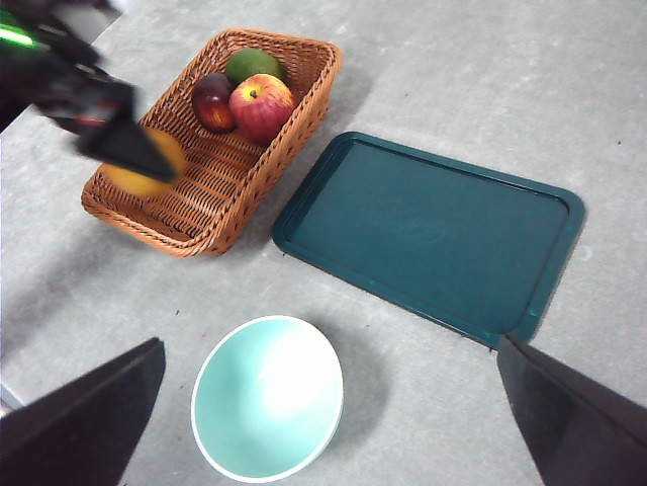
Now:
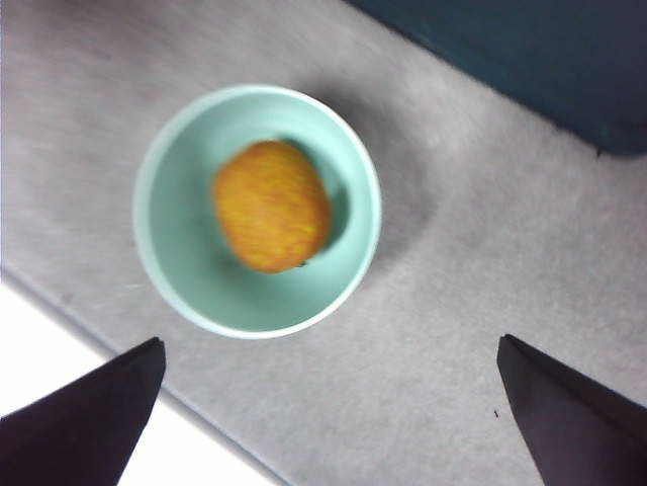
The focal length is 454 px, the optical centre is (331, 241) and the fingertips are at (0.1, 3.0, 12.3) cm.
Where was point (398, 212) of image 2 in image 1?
[365, 399]
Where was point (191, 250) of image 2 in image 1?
[220, 427]
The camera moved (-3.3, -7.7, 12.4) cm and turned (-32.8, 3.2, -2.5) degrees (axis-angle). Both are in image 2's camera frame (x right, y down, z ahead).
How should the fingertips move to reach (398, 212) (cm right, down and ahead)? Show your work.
In image 1: (365, 399)
Lens distortion: small
Without the rotation = (365, 399) rotated by (32.8, -3.2, 2.5) degrees = (337, 132)
Disparity in y = 132 − 212 = -80 px
Pixels from centre = 132 − 241 = -109 px
Depth = (focal length × move down − pixels from centre × move ahead) / disparity = (454 × (-7.7) − (-109) × 12.4) / (-80) = (-3495.8 − (-1351.6)) / (-80) = -2144.2 / (-80) = 26.8 cm
Right of the camera = (x − centre x) × depth / focal length = (398 − 331) × 26.8 / 454 = 4.0 cm
Down from the camera = (y − centre y) × depth / focal length = (212 − 241) × 26.8 / 454 = -1.7 cm
Offset = (right, down, depth) − fingertips = (4.0, -1.7, 26.8) − (0.1, 3.0, 12.3) = (3.9, -4.7, 14.5) cm
Between the fingers? no
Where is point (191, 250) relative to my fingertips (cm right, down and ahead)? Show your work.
In image 1: (220, 427)
Lens distortion: small
Without the rotation = (220, 427) rotated by (32.8, -3.2, 2.5) degrees = (197, 152)
Disparity in y = 152 − 250 = -98 px
Pixels from centre = 152 − 241 = -89 px
Depth = (focal length × move down − pixels from centre × move ahead) / disparity = (454 × (-7.7) − (-89) × 12.4) / (-98) = (-3495.8 − (-1103.6)) / (-98) = -2392.2 / (-98) = 24.4 cm
Right of the camera = (x − centre x) × depth / focal length = (191 − 331) × 24.4 / 454 = -7.5 cm
Down from the camera = (y − centre y) × depth / focal length = (250 − 241) × 24.4 / 454 = 0.5 cm
Offset = (right, down, depth) − fingertips = (-7.5, 0.5, 24.4) − (0.1, 3.0, 12.3) = (-7.6, -2.5, 12.1) cm
Between the fingers? no
